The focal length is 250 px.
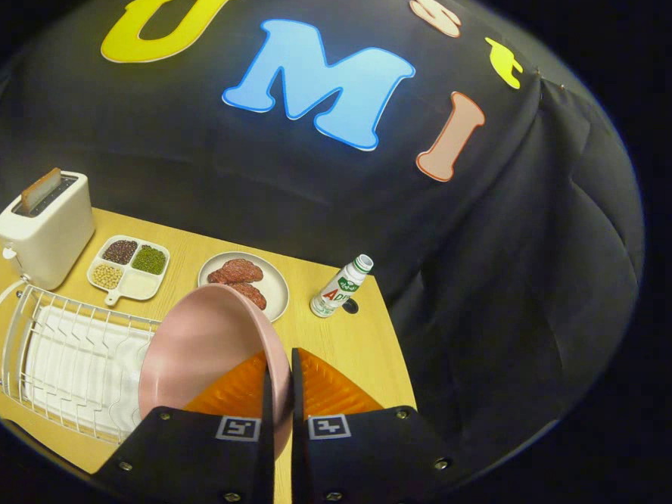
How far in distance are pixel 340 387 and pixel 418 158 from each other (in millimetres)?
599

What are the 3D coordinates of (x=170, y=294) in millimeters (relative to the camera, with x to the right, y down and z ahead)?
(-313, 95, 394)

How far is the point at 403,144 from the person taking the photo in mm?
516

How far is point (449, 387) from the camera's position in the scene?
0.666 metres

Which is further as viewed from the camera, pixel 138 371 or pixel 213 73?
pixel 213 73

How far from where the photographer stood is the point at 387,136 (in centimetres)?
49.4

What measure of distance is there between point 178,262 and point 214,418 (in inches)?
19.73

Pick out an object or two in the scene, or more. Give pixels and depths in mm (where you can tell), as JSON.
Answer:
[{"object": "white wire dish rack", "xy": [66, 358]}, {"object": "small bottle", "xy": [342, 286], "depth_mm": 487}, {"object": "white toaster", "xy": [47, 229]}, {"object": "pink plate", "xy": [194, 346], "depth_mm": 198}, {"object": "wooden table", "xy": [353, 343], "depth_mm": 538}]

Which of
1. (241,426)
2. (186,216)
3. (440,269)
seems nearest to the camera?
(241,426)

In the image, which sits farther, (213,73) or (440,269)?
(440,269)

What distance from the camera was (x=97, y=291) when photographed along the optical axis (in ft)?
0.966

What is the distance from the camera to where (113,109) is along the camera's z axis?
267 mm

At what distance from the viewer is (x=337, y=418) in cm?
6.8

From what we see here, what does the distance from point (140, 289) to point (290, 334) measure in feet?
1.047

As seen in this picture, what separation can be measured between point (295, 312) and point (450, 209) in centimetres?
57.9

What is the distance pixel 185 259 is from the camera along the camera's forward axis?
1.555 feet

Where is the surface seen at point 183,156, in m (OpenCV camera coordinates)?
(-0.310, -0.239, 0.415)

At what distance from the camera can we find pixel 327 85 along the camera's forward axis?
1.272ft
